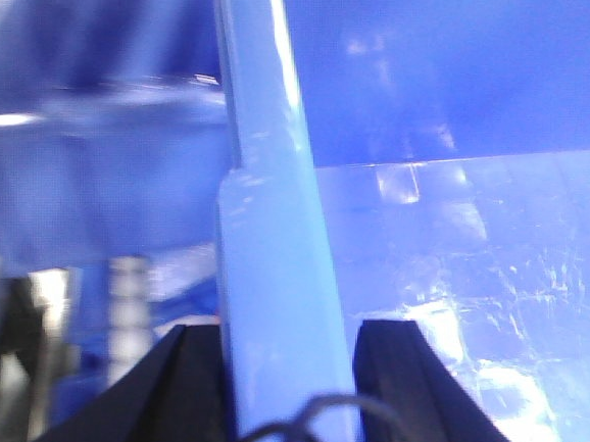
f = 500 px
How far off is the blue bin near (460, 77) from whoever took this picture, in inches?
10.7 inches

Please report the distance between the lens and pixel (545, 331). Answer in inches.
11.5 inches

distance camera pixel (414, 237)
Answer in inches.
12.2 inches

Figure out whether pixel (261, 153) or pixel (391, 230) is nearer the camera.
pixel (261, 153)

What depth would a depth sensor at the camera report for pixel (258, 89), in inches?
4.6 inches

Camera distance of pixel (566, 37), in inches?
10.1 inches

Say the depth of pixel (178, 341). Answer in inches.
4.0 inches

